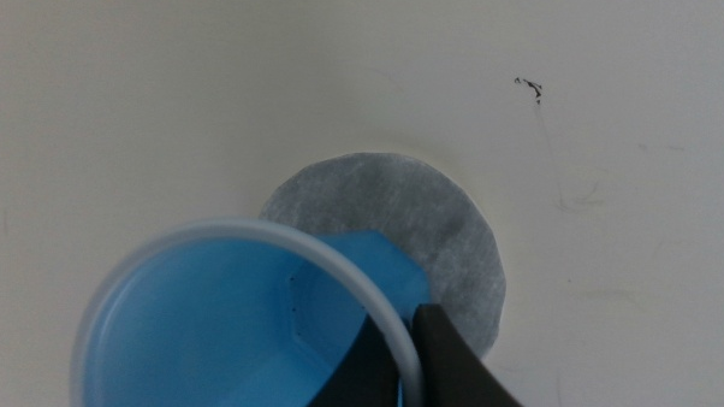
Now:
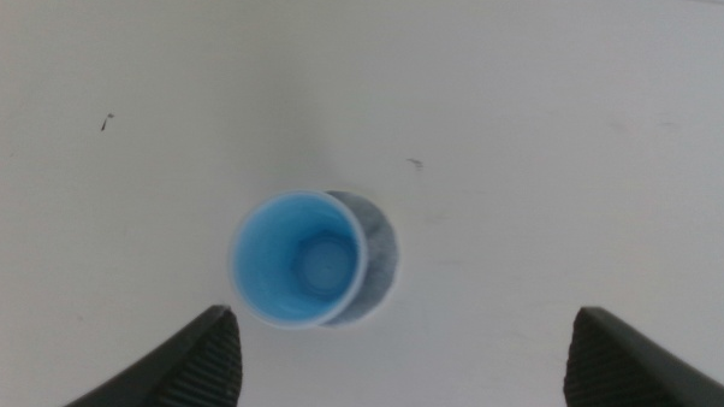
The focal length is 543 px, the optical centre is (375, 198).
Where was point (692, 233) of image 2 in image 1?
out of view
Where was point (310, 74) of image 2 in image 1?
out of view
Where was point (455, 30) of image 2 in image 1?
out of view
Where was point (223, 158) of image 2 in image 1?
[142, 92]
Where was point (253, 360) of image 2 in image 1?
out of view
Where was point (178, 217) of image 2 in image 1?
[76, 210]
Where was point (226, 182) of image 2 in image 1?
[154, 141]
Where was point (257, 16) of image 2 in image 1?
out of view
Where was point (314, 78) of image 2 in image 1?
out of view
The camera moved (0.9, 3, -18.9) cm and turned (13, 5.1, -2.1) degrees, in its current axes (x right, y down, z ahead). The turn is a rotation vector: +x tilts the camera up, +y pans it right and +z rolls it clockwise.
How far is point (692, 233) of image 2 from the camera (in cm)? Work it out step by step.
Same point in image 1: out of view, so can't triangulate
Depth ≈ 34.0 cm
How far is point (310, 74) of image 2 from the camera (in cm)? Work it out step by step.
Same point in image 1: out of view, so can't triangulate
Depth ≈ 37.2 cm
